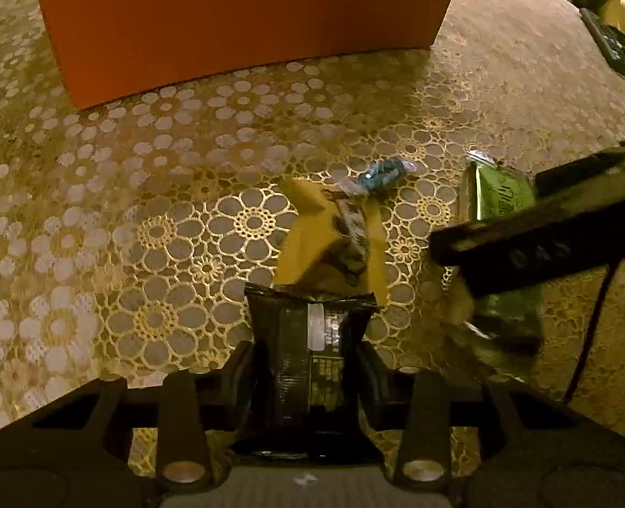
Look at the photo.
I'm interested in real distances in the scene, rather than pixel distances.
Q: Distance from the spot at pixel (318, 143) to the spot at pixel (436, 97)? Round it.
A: As the crow flies, the spot at pixel (436, 97) to the spot at pixel (318, 143) is 11 cm.
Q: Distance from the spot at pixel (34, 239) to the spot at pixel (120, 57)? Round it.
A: As the crow flies, the spot at pixel (120, 57) to the spot at pixel (34, 239) is 12 cm.
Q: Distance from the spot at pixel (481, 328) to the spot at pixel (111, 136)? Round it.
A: As the crow flies, the spot at pixel (111, 136) to the spot at pixel (481, 328) is 23 cm.
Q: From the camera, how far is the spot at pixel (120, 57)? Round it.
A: From the lens, the spot at pixel (120, 57) is about 20 cm away.
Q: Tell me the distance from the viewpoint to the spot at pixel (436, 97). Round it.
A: Relative to the camera, the spot at pixel (436, 97) sits at a depth of 27 cm.
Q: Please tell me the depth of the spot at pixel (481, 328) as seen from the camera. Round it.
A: The camera is separated from the spot at pixel (481, 328) by 16 cm.
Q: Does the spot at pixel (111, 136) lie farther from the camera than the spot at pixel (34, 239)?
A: Yes.
